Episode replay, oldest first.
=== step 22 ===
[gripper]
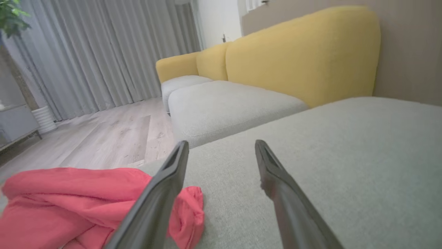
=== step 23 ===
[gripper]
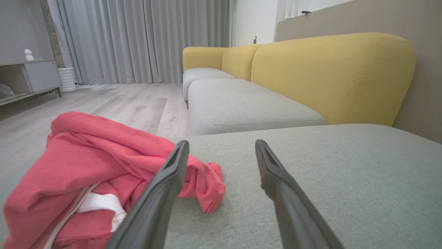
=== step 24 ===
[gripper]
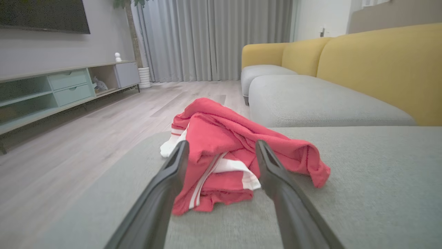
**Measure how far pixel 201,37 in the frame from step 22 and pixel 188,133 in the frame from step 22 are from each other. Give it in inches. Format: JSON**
{"value_in": 115.1}

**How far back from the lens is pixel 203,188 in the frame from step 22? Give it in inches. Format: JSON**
{"value_in": 10.5}

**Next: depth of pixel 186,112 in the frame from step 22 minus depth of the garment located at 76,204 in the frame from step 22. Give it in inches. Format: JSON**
{"value_in": 24.2}

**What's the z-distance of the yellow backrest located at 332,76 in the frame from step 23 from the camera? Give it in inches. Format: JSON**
{"value_in": 28.6}

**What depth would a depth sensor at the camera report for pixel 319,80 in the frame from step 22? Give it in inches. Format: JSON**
{"value_in": 26.7}

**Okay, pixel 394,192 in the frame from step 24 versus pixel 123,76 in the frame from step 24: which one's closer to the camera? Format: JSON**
{"value": "pixel 394,192 in the frame from step 24"}

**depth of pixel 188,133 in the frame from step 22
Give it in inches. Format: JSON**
{"value_in": 24.1}

